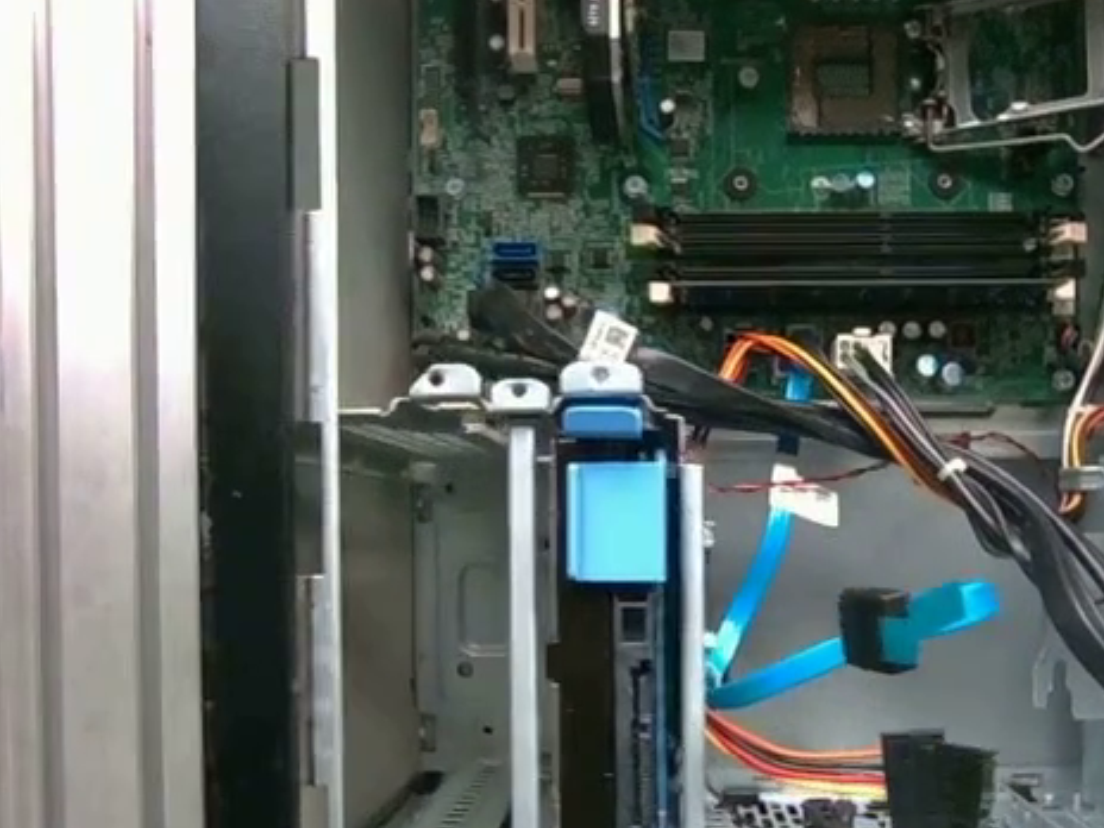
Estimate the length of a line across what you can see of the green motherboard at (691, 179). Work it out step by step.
Real span ~ 24.3 cm
Endpoints: (415, 179), (1079, 179)
Span in the image = 1079 - 415 = 664 px
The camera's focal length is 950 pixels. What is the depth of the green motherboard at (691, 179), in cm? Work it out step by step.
Distance = focal length * real span / span in the image = 950 * 24.3 / 664 = 34.8 cm
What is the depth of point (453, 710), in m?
0.362
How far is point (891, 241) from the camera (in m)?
0.339
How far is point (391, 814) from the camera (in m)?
0.311
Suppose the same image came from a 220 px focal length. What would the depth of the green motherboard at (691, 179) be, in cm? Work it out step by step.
Distance = focal length * real span / span in the image = 220 * 24.3 / 664 = 8.1 cm
